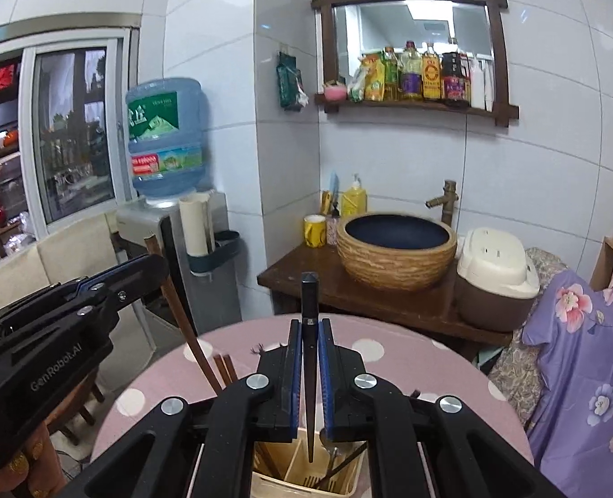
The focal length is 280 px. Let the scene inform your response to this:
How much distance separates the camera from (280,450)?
0.273m

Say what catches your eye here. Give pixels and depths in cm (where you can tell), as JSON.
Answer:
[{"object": "basin", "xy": [395, 248]}, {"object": "dark chopstick", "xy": [309, 372]}, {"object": "purple floral cloth", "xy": [600, 372]}, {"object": "rice cooker", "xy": [494, 277], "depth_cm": 50.2}, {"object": "pink dotted table", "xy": [421, 372], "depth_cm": 48.6}, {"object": "wooden counter", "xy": [398, 300], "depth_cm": 72.7}]

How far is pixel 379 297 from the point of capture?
74.6 centimetres

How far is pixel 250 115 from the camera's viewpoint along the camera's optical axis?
29.88 inches

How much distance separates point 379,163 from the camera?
3.343 ft

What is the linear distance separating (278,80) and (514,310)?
941 mm

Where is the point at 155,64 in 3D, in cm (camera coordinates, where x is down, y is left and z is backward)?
(-76.3, 62.1, -82.4)

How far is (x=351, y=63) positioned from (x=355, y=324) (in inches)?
37.74

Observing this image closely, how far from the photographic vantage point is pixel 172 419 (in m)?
0.057

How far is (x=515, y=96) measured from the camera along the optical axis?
2.143 ft

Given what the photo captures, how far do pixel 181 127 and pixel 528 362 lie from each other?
3.912ft

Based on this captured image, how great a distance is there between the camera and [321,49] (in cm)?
91.7

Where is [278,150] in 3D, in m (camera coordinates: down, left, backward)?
(-0.328, 0.094, -0.879)

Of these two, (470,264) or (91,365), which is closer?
(91,365)

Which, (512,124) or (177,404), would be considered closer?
(177,404)

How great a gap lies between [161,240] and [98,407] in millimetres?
510

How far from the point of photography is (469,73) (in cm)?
64.9
